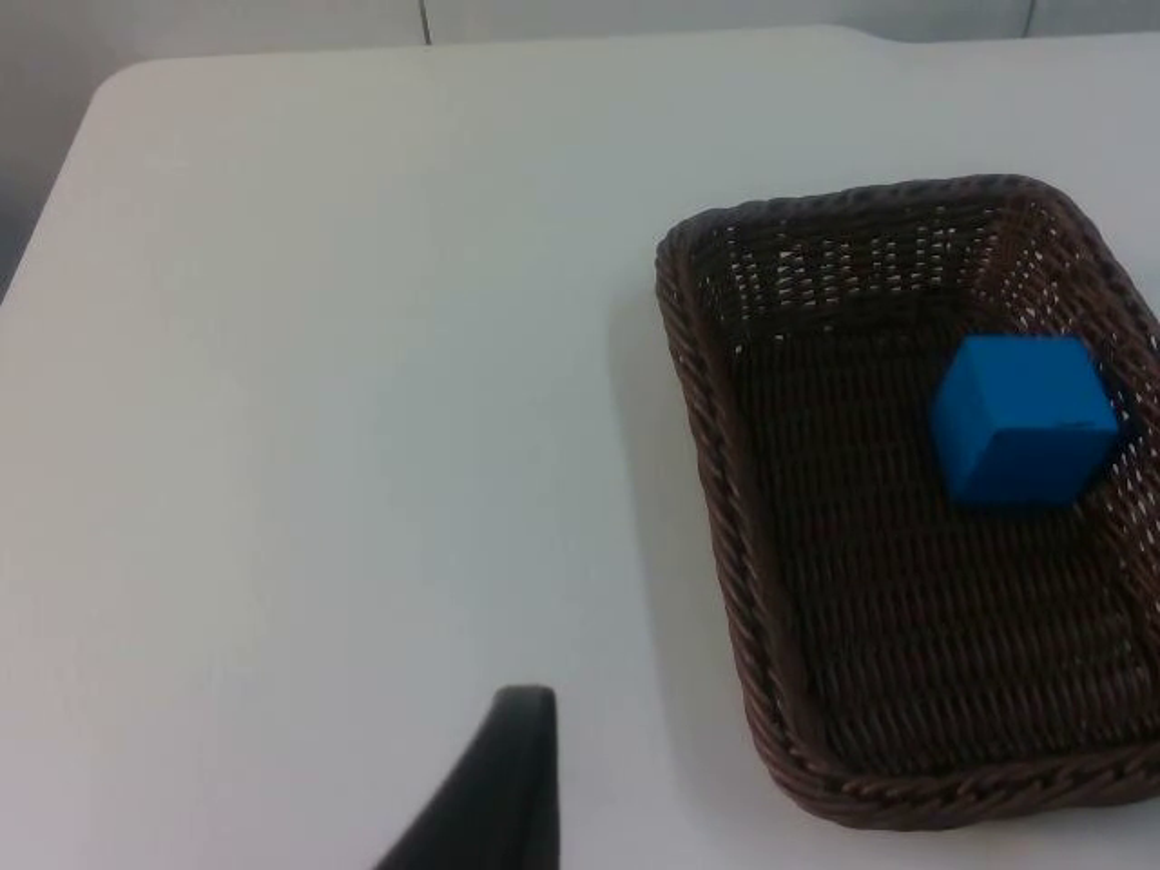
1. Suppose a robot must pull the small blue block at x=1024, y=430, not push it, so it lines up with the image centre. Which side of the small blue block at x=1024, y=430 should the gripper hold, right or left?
Left
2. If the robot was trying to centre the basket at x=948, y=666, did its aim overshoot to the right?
No
